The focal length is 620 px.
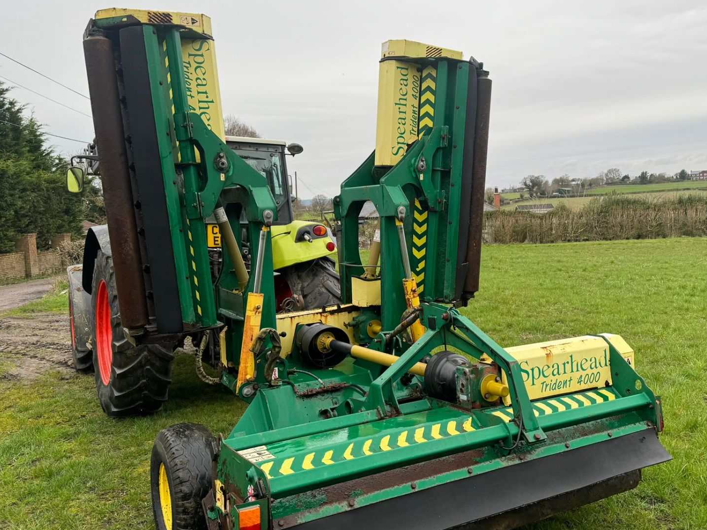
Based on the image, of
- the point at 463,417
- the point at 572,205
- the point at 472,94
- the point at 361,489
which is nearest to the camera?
the point at 361,489

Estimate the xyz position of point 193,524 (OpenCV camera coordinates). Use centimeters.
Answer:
(-72, 117, 283)

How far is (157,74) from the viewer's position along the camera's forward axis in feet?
11.6

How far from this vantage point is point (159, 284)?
3767mm

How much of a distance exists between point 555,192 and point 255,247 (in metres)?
36.3

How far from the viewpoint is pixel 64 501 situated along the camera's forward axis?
3807 mm

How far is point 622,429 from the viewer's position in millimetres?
2920

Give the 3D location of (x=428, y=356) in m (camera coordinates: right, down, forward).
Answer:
(0.43, 0.52, 3.48)

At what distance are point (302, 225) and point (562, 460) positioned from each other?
342cm

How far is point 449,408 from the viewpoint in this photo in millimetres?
3175

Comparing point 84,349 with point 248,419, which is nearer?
point 248,419

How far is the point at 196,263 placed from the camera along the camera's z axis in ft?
12.5

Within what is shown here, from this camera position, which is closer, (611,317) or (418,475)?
(418,475)

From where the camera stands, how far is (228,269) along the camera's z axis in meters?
4.19

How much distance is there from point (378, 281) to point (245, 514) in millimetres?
2442

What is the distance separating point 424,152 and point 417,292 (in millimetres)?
965

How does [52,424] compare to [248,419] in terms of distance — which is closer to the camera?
[248,419]

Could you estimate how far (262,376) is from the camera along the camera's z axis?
371 centimetres

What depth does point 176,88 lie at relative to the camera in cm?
363

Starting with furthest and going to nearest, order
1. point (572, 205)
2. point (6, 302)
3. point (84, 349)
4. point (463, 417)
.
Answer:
point (572, 205)
point (6, 302)
point (84, 349)
point (463, 417)

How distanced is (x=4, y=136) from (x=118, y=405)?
22.9 meters

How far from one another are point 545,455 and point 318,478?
1.04 m

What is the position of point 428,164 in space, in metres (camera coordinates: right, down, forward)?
(0.51, -0.69, 4.19)
